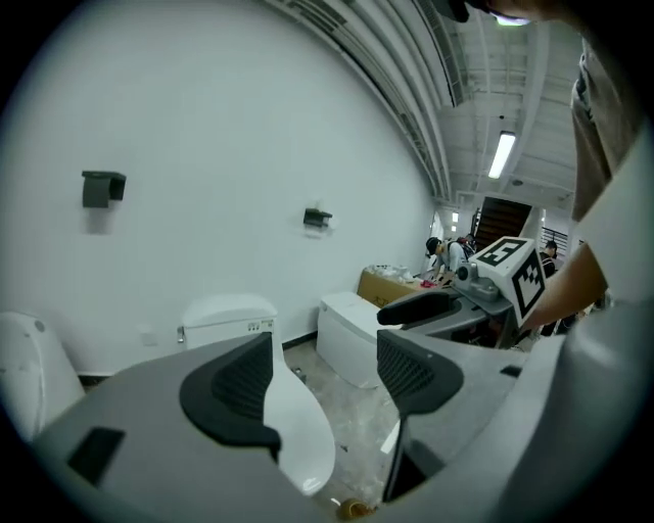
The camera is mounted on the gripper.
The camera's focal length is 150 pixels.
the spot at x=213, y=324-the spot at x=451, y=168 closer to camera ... spot at x=213, y=324
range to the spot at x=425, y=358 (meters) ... 0.059
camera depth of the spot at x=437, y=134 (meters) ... 1.399
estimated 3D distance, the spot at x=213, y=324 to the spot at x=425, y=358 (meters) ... 0.648
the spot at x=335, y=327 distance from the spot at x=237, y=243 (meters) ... 0.822
